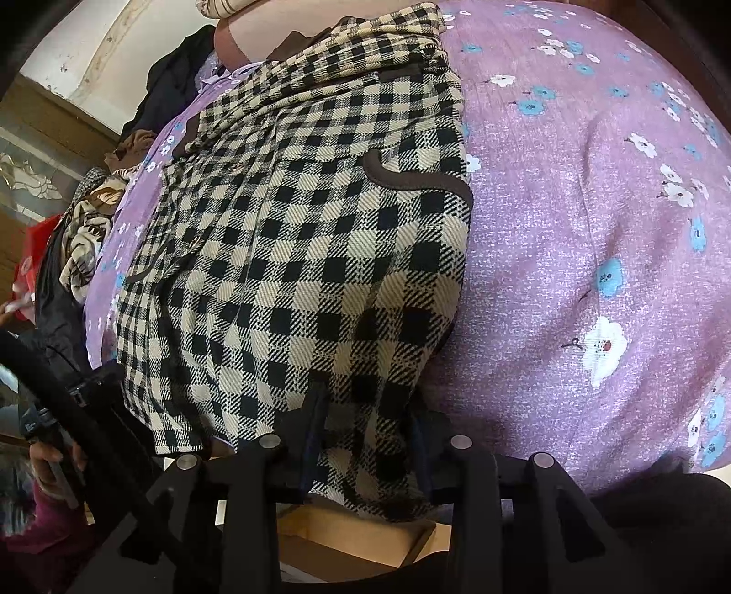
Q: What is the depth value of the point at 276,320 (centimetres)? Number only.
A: 14.6
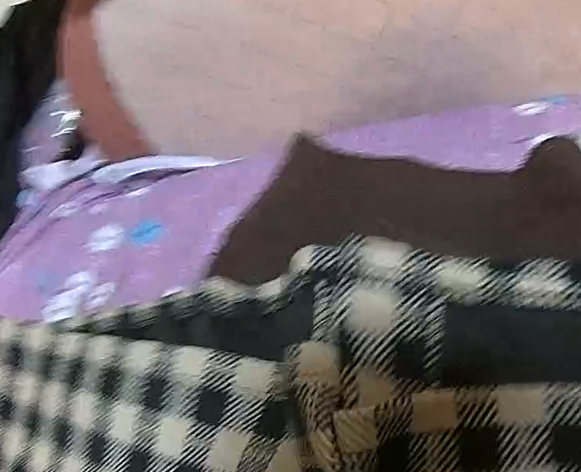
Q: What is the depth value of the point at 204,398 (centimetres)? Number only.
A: 16.3
